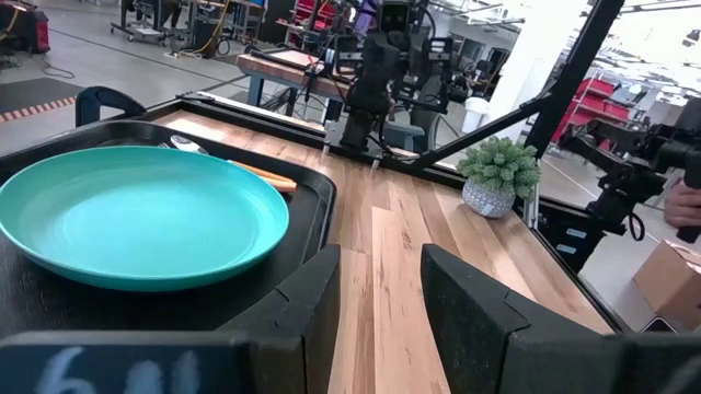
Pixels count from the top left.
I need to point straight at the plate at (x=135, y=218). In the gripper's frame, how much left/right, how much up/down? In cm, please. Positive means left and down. (23.7, 8.7)
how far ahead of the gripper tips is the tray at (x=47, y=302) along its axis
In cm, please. 12.2
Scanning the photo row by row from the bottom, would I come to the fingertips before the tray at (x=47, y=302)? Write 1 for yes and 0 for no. 0
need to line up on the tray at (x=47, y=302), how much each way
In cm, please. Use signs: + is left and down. (23.8, 10.5)
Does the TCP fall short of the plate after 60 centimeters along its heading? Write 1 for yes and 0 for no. 0
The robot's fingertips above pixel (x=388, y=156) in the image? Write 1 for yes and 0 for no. 0
